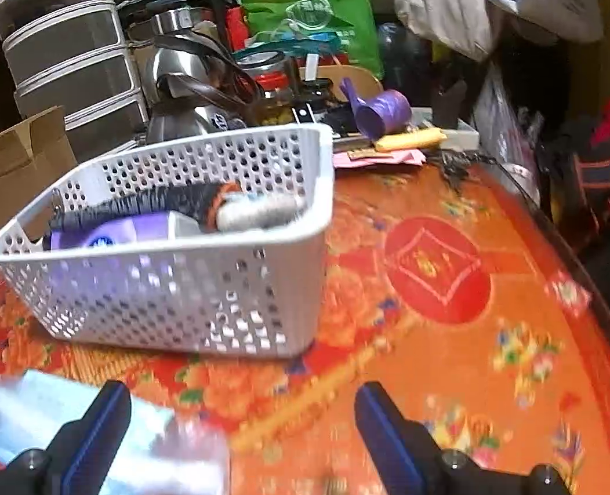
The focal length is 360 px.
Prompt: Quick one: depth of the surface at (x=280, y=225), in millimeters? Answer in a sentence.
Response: The z-distance from the camera to the surface at (x=280, y=225) is 260 mm.

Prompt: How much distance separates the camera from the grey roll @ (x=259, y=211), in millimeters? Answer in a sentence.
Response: The z-distance from the camera to the grey roll @ (x=259, y=211) is 259 mm.

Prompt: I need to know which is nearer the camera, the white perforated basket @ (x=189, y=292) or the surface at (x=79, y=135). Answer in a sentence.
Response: Between the surface at (x=79, y=135) and the white perforated basket @ (x=189, y=292), the nearer to the camera turns out to be the white perforated basket @ (x=189, y=292).

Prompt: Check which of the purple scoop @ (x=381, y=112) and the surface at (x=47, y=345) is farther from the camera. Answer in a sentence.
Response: Given the purple scoop @ (x=381, y=112) and the surface at (x=47, y=345), the farther one from the lens is the purple scoop @ (x=381, y=112).

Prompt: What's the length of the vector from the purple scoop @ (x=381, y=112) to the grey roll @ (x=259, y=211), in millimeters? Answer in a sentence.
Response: The purple scoop @ (x=381, y=112) and the grey roll @ (x=259, y=211) sit about 384 mm from each other.

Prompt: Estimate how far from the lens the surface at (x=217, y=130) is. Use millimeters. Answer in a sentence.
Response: The camera sees the surface at (x=217, y=130) at a depth of 427 mm.

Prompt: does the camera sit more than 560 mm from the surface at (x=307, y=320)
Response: Nope.

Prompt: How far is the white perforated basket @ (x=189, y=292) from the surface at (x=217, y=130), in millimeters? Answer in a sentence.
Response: The white perforated basket @ (x=189, y=292) and the surface at (x=217, y=130) sit about 282 mm from each other.

